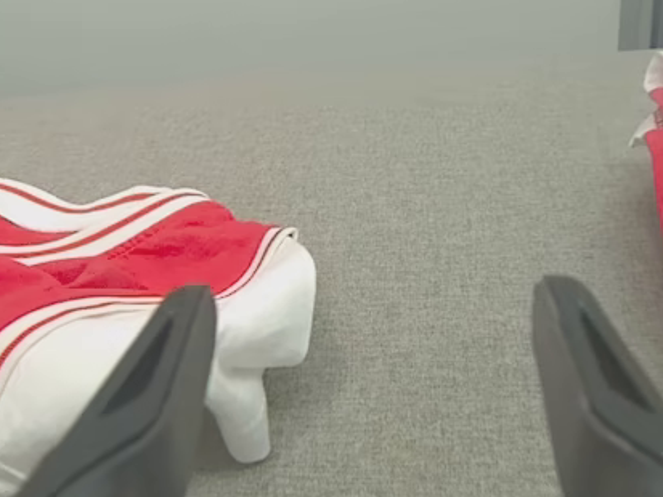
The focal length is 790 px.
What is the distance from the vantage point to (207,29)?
83.3 cm

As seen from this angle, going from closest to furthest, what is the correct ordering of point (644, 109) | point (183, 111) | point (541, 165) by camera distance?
point (541, 165) < point (644, 109) < point (183, 111)

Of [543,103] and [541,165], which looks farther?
[543,103]

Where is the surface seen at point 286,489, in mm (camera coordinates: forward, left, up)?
(231, 13, -70)

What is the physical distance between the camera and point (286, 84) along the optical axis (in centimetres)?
49.7

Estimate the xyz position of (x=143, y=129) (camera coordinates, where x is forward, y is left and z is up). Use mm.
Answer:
(450, 107, 67)

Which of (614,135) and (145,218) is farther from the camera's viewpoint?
(614,135)

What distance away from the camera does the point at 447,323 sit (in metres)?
0.28

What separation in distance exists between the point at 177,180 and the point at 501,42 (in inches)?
20.45

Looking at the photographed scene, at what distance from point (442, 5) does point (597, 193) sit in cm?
50.9

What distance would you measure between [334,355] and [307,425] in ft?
0.10

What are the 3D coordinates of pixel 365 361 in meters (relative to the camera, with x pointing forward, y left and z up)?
(0.265, -0.011, -0.038)

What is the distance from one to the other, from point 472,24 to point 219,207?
0.55 m

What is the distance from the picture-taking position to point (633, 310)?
0.886 ft

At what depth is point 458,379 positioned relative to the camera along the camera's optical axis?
255 mm

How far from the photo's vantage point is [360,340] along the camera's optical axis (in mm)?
273

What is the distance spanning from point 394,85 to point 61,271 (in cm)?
23.8

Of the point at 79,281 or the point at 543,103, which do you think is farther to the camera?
the point at 543,103

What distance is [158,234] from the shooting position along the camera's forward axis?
32.3 cm

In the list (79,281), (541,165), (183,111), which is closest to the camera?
(79,281)

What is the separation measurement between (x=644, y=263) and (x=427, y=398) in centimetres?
10.4

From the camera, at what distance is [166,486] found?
8.3 centimetres

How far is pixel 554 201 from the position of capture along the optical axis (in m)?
0.33
